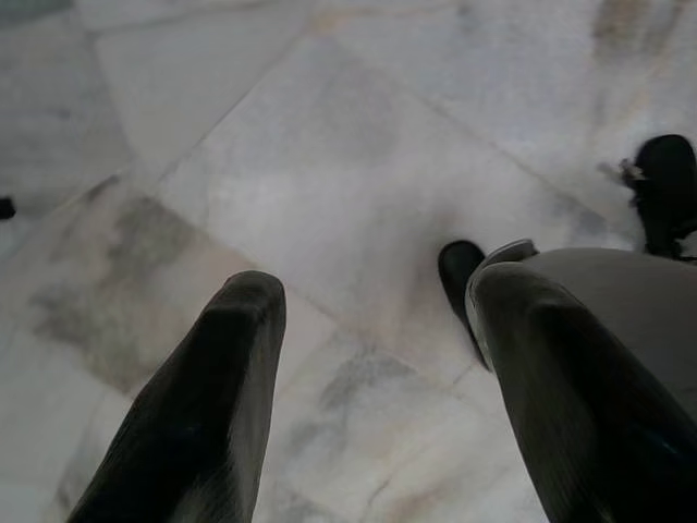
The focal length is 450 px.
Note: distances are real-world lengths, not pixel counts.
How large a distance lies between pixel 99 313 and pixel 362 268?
1.399ft

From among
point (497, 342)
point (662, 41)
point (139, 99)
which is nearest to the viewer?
point (497, 342)

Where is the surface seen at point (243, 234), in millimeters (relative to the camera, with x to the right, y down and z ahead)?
(-160, -40, 653)

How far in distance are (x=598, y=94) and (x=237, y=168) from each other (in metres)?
0.499

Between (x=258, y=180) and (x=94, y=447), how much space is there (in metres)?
0.538

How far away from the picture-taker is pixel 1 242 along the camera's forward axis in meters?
0.705

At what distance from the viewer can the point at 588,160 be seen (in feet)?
1.954

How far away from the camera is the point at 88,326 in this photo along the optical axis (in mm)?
707

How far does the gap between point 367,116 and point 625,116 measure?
0.339 meters

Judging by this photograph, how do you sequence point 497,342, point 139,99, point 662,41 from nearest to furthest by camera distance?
point 497,342, point 662,41, point 139,99

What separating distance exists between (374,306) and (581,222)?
31.1cm

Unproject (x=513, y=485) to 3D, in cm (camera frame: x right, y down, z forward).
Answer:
(24.7, 34.2, 67.5)

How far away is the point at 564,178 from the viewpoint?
0.602m

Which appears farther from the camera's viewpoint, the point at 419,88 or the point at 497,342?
the point at 419,88

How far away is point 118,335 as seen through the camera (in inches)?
27.67

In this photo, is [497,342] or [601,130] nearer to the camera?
[497,342]

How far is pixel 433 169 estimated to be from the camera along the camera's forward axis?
24.01 inches

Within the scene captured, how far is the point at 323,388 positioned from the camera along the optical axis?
673mm

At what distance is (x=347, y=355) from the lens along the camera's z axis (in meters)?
0.661

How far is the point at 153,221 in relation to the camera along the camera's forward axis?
66.7 cm

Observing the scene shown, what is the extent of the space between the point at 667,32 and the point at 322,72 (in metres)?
0.442

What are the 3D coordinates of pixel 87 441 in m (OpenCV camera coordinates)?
(-0.448, 0.304, 0.747)

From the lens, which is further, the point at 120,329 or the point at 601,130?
the point at 120,329
